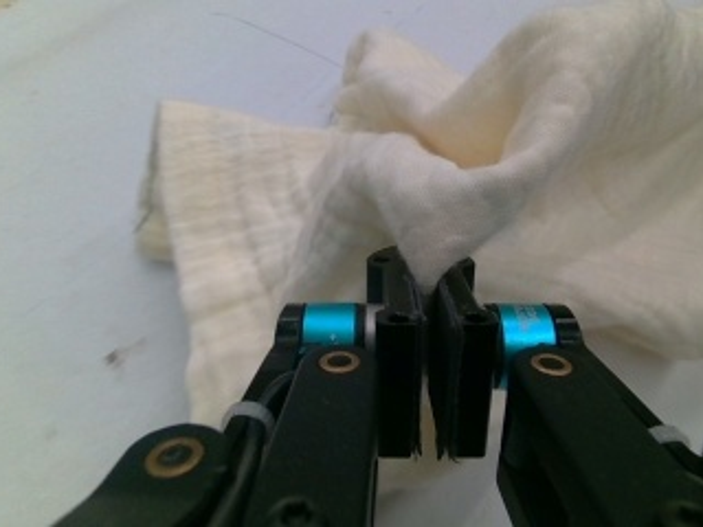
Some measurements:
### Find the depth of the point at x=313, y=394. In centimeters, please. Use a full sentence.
The point at x=313, y=394 appears at a camera distance of 6.5 cm.

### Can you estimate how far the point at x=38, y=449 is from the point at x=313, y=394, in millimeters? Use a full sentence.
The distance separating the point at x=313, y=394 and the point at x=38, y=449 is roughly 122 mm.

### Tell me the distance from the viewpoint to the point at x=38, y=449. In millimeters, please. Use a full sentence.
The camera sees the point at x=38, y=449 at a depth of 142 mm.

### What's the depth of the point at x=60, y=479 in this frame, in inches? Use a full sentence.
Relative to the camera, the point at x=60, y=479 sits at a depth of 5.4 in.

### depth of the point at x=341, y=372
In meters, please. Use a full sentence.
The camera sees the point at x=341, y=372 at a depth of 0.070 m.

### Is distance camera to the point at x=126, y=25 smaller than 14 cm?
no

